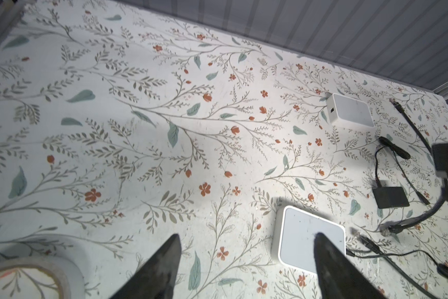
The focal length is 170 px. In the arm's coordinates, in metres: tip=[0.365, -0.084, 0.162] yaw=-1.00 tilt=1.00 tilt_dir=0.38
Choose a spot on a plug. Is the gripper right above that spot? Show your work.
Plug: pixel (361, 238)
Where the gripper would land: (211, 246)
Gap right in the picture ≈ 0.248 m
Gap up in the picture ≈ 0.009 m
Picture right, in the arm's axes = (cos(yaw), sin(yaw)) = (cos(-1.00), sin(-1.00)) = (0.540, -0.841)
Picture up, in the arm's axes = (-sin(yaw), cos(yaw)) = (0.841, 0.540)
Move = gap right × picture right + gap up × picture up = 0.248 × (0.540, -0.841) + 0.009 × (0.841, 0.540) = (0.141, -0.204) m
New position = tip + move = (0.365, -0.084) + (0.141, -0.204) = (0.506, -0.288) m
Distance to move = √(0.141² + (-0.204)²) = 0.248 m
Lined up (within 0.02 m)? 0.248 ≥ 0.02, so no
